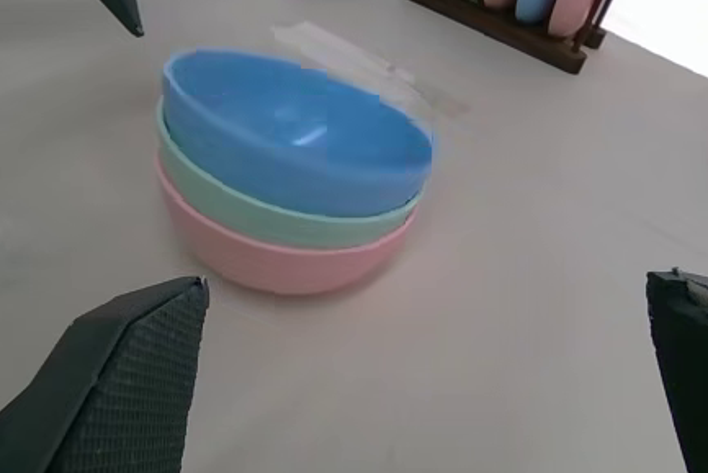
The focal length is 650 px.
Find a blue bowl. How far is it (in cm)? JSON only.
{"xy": [293, 110], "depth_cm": 36.7}
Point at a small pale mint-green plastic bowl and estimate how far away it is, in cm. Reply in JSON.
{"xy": [272, 225], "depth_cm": 27.7}
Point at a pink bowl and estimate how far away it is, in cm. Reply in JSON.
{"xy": [250, 262], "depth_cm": 29.5}
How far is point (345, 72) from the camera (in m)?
0.527
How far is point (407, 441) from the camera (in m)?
0.280
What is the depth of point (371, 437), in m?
0.276
